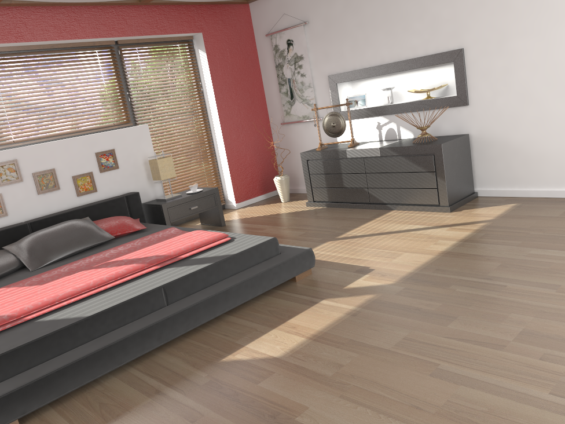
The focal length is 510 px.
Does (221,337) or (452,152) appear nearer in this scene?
(221,337)

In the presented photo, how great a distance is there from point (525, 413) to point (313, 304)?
1.42 meters

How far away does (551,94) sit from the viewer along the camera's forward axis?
166 inches

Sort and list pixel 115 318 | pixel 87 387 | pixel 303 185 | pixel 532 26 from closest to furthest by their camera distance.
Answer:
pixel 87 387 → pixel 115 318 → pixel 532 26 → pixel 303 185

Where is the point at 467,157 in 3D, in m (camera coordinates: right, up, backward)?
(1.70, 0.50, -4.73)

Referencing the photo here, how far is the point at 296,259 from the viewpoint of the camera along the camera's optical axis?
3.45 m

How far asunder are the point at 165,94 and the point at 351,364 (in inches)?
173

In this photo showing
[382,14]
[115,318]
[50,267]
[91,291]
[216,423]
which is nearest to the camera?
[216,423]

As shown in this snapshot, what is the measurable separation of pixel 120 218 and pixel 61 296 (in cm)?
167

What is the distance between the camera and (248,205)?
21.1 ft

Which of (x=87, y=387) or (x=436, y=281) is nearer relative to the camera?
(x=87, y=387)

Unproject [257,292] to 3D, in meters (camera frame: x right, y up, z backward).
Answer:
(-0.15, -0.51, -3.23)

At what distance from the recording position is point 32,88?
481 cm

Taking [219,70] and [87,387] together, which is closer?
[87,387]

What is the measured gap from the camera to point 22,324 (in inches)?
106

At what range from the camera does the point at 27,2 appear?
4312 mm

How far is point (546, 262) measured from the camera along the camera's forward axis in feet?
10.1

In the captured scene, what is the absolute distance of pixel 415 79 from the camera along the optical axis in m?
5.30

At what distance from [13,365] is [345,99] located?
14.5ft

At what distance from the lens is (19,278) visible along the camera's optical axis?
363cm

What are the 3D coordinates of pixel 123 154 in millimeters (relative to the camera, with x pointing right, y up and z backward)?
(-1605, 582, -5171)

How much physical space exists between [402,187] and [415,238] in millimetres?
957

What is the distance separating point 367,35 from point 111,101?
2739 millimetres
